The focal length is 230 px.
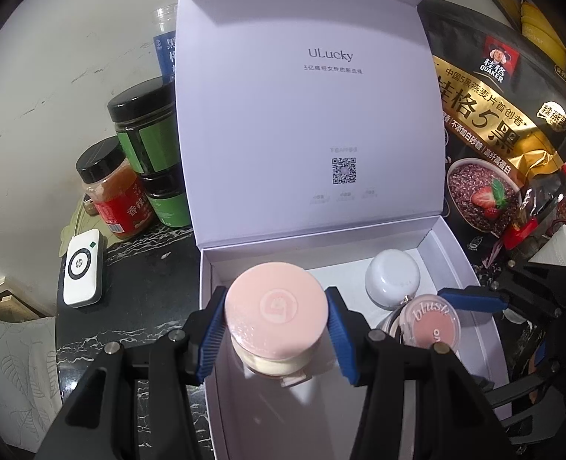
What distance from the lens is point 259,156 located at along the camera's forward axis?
0.146 m

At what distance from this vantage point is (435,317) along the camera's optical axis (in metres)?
0.129

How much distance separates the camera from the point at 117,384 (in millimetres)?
44

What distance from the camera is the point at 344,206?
0.167 meters

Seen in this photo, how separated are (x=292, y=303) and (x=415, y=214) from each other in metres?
0.147

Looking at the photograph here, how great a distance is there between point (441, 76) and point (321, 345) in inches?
12.35

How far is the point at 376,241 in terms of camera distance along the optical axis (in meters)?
0.197

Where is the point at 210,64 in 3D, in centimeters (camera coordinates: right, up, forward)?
(-4.9, 11.3, 12.0)

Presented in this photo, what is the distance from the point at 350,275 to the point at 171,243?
0.631 ft

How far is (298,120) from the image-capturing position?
0.464 ft

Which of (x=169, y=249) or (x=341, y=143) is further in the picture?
(x=169, y=249)

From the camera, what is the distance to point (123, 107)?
4.93 inches

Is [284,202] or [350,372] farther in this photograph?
[284,202]

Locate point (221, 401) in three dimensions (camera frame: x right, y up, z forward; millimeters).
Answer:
(-40, -114, 117)

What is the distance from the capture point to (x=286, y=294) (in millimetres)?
106

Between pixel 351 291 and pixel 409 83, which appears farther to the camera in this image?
pixel 351 291

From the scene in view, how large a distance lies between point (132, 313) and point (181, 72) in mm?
217

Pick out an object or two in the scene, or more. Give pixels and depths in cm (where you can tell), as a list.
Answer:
- dark table (144, 259): 21.8 cm
- pink jar (276, 313): 10.0 cm
- small white pot (393, 284): 16.6 cm
- white gadget (81, 269)
- big oat bag (500, 141)
- white box (463, 274): 15.9 cm
